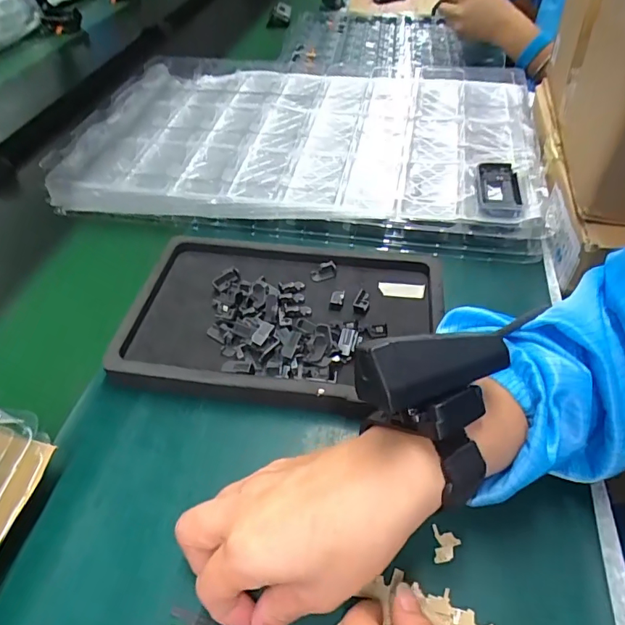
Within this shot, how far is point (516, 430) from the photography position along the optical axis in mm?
243

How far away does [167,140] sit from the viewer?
0.52 meters

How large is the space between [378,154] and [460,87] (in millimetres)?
195

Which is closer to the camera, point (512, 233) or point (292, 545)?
point (292, 545)

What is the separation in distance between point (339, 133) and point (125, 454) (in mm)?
404

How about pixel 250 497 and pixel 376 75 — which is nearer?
pixel 250 497

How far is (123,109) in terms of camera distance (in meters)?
0.56

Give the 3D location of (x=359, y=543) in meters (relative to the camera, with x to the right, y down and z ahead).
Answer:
(0.021, 0.100, 0.202)

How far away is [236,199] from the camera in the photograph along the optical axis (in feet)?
1.48

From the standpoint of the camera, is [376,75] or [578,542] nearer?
[578,542]

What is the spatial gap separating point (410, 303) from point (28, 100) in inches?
44.75

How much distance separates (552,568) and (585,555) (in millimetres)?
21

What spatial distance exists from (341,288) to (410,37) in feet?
2.11

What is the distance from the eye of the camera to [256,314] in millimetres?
368

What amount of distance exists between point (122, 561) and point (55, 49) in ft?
3.78

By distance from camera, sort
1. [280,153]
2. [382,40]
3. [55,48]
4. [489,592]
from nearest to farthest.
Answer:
1. [489,592]
2. [280,153]
3. [382,40]
4. [55,48]

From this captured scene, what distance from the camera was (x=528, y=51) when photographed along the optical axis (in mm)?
731

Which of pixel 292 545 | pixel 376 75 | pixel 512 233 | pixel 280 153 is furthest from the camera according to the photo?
pixel 376 75

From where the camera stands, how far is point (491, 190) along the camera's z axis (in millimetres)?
454

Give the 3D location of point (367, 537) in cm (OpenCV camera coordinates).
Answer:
(2.4, 9.8, 20.3)

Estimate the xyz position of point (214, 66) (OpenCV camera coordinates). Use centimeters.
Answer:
(-13.2, -33.3, 62.8)

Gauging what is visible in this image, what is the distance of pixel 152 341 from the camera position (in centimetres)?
36.3

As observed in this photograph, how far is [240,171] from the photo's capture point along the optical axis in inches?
18.78
